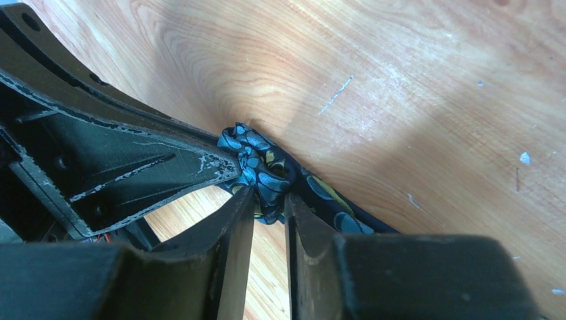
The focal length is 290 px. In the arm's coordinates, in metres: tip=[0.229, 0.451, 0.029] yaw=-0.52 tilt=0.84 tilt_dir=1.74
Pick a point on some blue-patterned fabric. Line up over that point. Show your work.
Blue-patterned fabric: at (257, 164)
Spot straight below the gripper: (268, 192)
Error right in the picture ~ -0.005 m
Error up in the picture ~ 0.015 m
Picture right, in the arm's axes = (cos(yaw), sin(yaw)) = (cos(-0.52), sin(-0.52)) = (0.868, -0.497)
Picture up, in the arm's axes = (-sin(yaw), cos(yaw)) = (0.497, 0.868)
Move = error right * picture right + error up * picture up = -0.005 * (0.868, -0.497) + 0.015 * (0.497, 0.868) = (0.003, 0.016) m
Target = tip + move = (0.229, 0.451) + (0.003, 0.016) = (0.232, 0.467) m
Length of the move = sqrt(0.003**2 + 0.016**2) = 0.016 m
Lined up already (within 0.02 m)? 0.016 < 0.02, so yes
